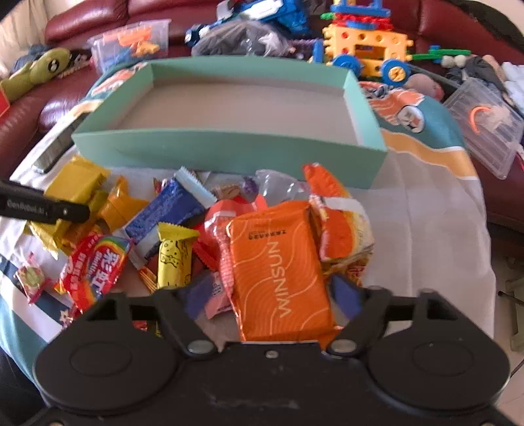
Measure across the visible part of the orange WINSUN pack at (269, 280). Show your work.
True size ≈ 6.0 cm
Opposite edges: (230, 287), (322, 271)
Size in the image = √((322 - 230)² + (287 - 271)²) = 93 px
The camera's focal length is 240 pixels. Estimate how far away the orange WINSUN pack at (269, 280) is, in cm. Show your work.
Distance = focal length × true size / size in the image = 240 × 6.0 / 93 = 15.5 cm
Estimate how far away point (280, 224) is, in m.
0.166
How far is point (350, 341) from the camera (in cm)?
5.6
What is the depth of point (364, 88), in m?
0.421
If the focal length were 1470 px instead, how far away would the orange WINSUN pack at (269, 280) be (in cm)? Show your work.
Distance = focal length × true size / size in the image = 1470 × 6.0 / 93 = 94.8 cm
